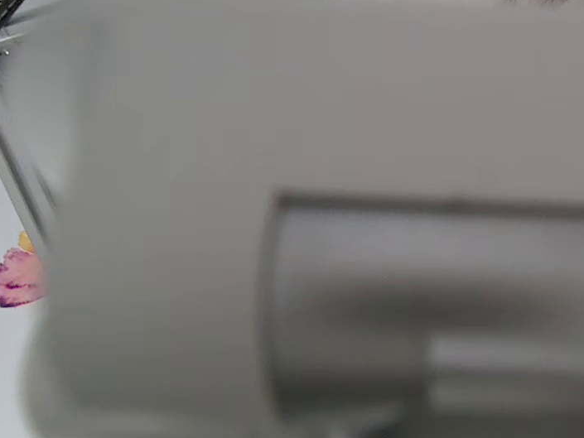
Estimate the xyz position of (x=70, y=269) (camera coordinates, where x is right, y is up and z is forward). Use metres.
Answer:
(-0.013, -0.003, 0.040)

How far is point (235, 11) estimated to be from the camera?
0.04 m

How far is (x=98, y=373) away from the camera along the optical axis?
3.9cm

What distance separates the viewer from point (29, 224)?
0.63 meters

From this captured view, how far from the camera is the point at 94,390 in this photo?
0.04m

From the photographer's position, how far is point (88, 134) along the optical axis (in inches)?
1.66

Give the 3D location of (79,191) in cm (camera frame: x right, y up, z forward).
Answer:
(-1.3, 0.1, 4.2)

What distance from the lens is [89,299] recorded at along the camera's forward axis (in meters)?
0.04

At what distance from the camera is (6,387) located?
656mm

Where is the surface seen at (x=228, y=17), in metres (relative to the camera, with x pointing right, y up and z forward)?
(-0.004, 0.013, 0.044)

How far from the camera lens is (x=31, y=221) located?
62.8cm

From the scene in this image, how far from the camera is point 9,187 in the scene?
63.0cm
